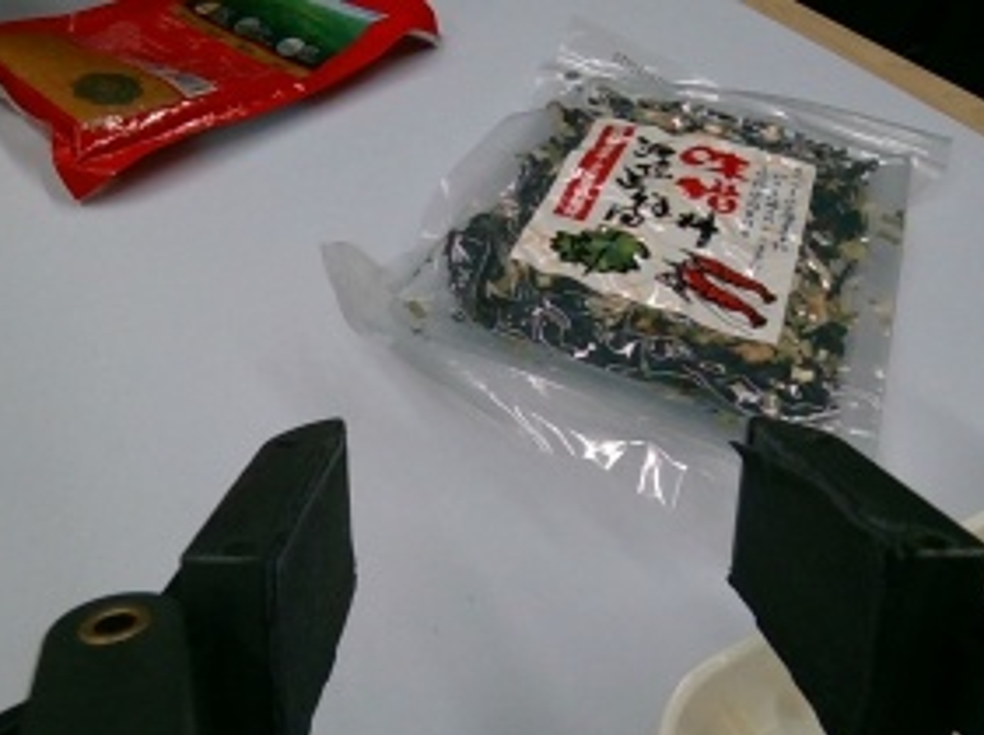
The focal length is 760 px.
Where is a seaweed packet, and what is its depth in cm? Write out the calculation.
Location: (642, 288)
Edges: (436, 204), (886, 347)
Span in the image = sqrt((886 - 436)**2 + (347 - 204)**2) = 472 px
Real span ~ 17.5 cm
Depth = focal length * real span / span in the image = 760 * 17.5 / 472 = 28.2 cm
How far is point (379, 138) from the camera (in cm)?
35.7
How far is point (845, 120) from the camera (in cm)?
35.9
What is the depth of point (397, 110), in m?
0.372
